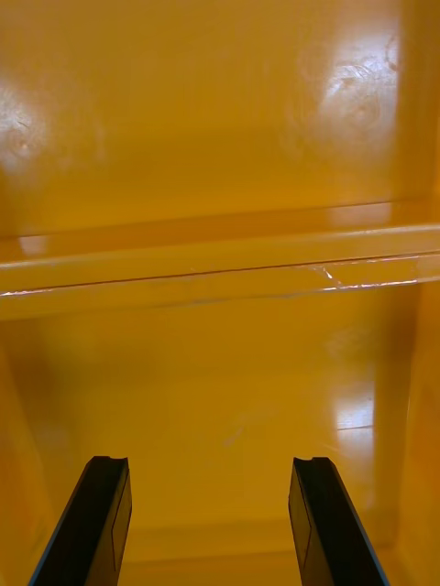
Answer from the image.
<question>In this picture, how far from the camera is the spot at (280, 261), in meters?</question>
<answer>0.180 meters.</answer>
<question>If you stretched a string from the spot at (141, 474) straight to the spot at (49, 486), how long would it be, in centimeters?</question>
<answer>7.9 centimeters.</answer>
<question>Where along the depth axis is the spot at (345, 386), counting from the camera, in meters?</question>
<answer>0.277 meters.</answer>
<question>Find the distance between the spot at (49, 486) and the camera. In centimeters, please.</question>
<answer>30.2 centimeters.</answer>
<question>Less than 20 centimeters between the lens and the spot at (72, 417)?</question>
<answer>No.</answer>
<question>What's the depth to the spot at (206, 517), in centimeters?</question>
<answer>31.6 centimeters.</answer>
